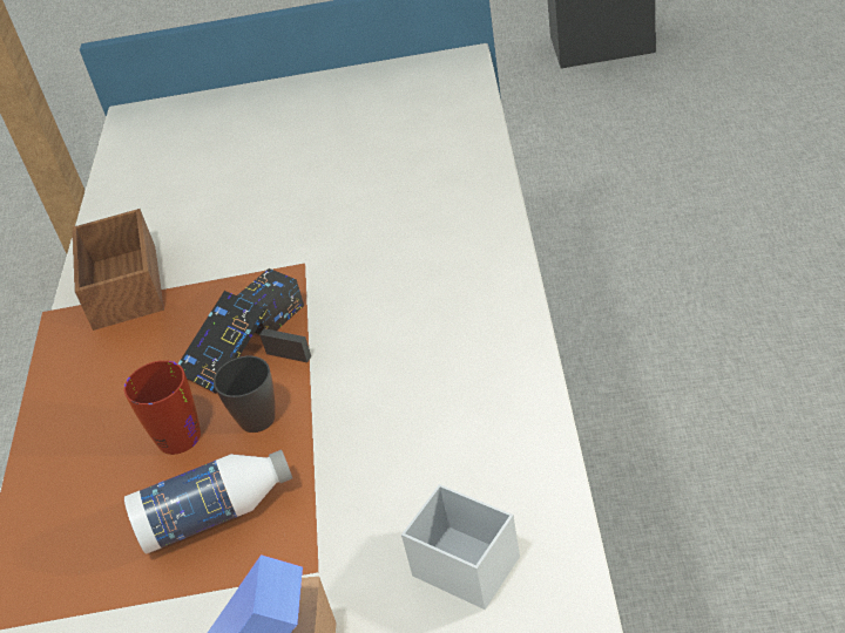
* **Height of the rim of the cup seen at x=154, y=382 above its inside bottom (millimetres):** 77
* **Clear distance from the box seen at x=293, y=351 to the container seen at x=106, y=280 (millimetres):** 165
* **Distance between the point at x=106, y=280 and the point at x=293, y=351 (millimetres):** 248
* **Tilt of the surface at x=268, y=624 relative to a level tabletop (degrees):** 90
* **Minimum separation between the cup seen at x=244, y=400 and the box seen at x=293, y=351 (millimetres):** 63
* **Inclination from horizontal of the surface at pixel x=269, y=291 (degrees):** 0
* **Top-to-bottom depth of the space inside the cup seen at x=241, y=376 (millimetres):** 62
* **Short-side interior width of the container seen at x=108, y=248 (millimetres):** 75
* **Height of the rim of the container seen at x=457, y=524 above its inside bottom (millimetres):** 59
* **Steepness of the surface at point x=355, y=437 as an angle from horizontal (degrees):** 0
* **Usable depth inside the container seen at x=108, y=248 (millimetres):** 56
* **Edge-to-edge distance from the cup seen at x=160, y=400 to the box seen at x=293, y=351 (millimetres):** 111
